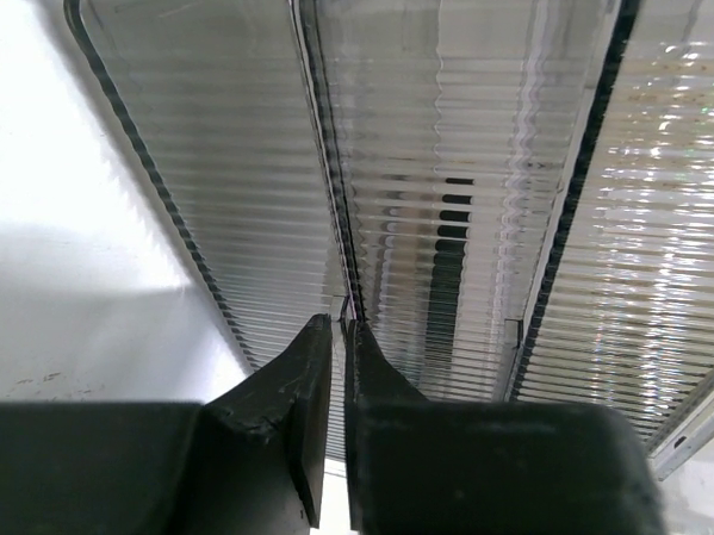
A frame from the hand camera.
Give me the depth of the spot at pixel <397, 78>. Measure in centimetres. 8.9
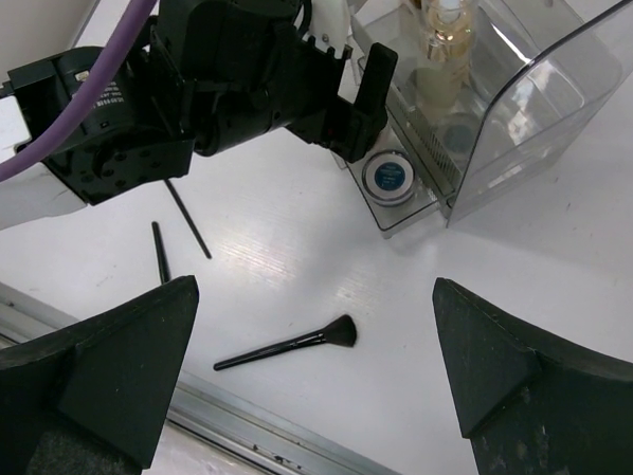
Give me the depth of the spot at pixel <475, 357>. Measure in centimetres. 10.5
